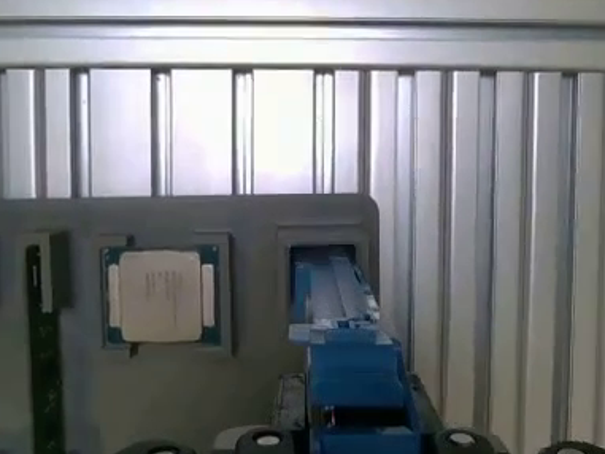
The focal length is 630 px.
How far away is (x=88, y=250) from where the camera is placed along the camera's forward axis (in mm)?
298

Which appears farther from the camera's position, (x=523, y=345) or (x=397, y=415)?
(x=523, y=345)

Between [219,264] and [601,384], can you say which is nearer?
[219,264]

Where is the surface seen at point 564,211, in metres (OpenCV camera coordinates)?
(0.129, -0.008, 0.306)

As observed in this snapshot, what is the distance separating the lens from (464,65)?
299mm

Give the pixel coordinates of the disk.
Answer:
(342, 335)

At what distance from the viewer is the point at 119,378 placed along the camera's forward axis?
12.01 inches

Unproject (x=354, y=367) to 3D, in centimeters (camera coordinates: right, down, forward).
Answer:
(1.0, 2.8, 12.5)

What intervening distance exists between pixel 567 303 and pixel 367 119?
0.441 ft

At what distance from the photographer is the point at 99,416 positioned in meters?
0.307

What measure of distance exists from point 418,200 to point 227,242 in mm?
94

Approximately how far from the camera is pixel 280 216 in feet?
0.977

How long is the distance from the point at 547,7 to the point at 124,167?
218 millimetres

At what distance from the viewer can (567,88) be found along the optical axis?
30.4 centimetres

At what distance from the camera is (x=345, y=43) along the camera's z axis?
298 mm

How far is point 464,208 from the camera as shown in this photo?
0.305 metres

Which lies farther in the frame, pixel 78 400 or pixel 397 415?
pixel 78 400

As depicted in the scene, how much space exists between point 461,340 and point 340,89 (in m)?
0.136
